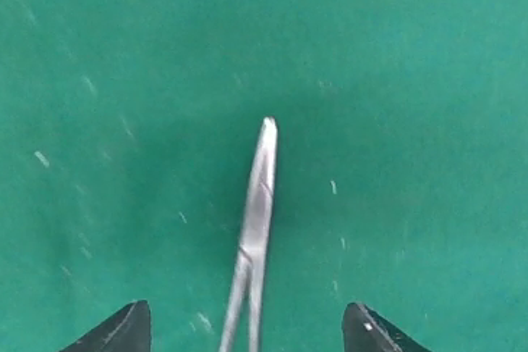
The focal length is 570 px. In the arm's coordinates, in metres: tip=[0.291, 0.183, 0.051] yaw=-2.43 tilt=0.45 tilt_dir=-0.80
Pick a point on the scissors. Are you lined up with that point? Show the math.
Scissors: at (248, 283)
Going straight down, the gripper lands at: (251, 255)
Error right in the picture ≈ -0.001 m
Error up in the picture ≈ -0.011 m
Picture right, in the arm's axes = (cos(yaw), sin(yaw)) = (cos(-2.43), sin(-2.43)) = (-0.757, -0.653)
Picture up, in the arm's axes = (-sin(yaw), cos(yaw)) = (0.653, -0.757)
Move = error right × picture right + error up × picture up = -0.001 × (-0.757, -0.653) + (-0.011) × (0.653, -0.757) = (-0.006, 0.009) m
Goal = tip + move = (0.291, 0.183) + (-0.006, 0.009) = (0.285, 0.192) m
Length of the move = √((-0.006)² + 0.009²) = 0.011 m
Lined up (within 0.02 m)? 0.011 < 0.02, so yes
